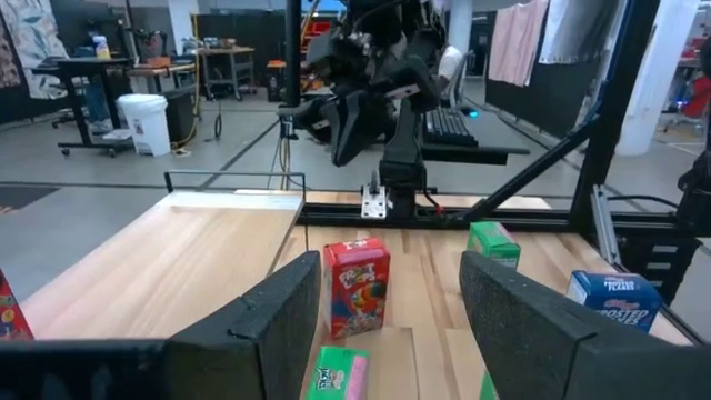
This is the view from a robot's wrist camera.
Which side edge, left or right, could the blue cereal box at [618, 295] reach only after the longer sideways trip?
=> Left.
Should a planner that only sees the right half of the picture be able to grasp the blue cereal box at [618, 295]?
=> Yes.
